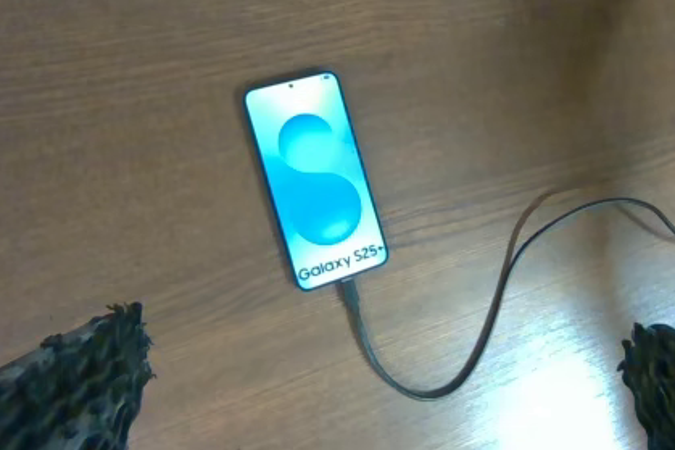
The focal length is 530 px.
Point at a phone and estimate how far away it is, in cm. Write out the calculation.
Location: (311, 163)
Edge pixels: (287, 81), (344, 276)
Apparent size = √((344 − 287)² + (276 − 81)²) = 203 px
Physical size ≈ 15.6 cm
Distance from the camera = focal length × physical size ÷ apparent size = 530 × 15.6 ÷ 203 = 40.7 cm
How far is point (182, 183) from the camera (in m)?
0.380
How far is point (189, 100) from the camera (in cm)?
38.5
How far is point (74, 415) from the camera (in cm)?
7.7
